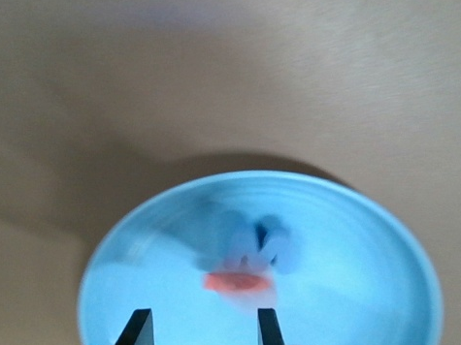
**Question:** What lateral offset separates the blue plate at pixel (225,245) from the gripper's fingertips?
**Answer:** 0.9 cm right

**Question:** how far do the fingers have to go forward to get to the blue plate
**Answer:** 4.2 cm

